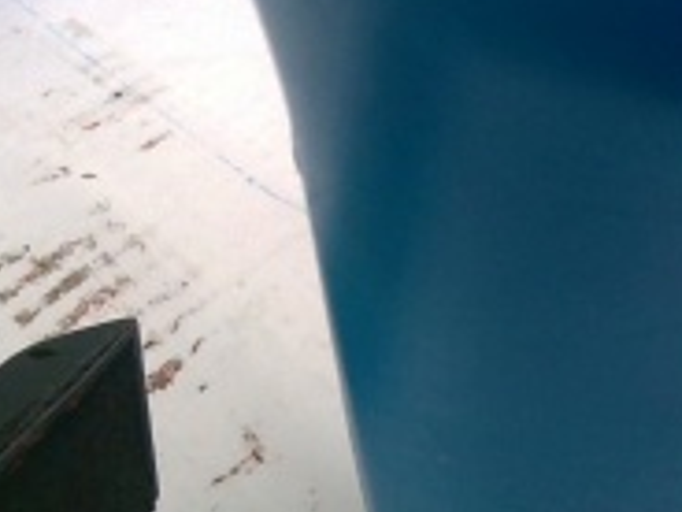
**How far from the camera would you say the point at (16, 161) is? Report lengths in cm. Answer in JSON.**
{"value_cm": 27.3}

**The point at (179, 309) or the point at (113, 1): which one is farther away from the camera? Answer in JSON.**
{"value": "point at (113, 1)"}

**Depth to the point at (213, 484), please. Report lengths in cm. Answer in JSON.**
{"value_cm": 18.4}

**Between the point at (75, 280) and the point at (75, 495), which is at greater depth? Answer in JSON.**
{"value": "point at (75, 280)"}

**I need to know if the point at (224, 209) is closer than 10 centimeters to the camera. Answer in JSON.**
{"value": false}

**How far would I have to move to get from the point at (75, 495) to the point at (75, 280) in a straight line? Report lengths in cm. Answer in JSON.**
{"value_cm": 16.1}

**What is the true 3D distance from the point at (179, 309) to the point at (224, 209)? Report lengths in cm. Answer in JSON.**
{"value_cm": 3.9}

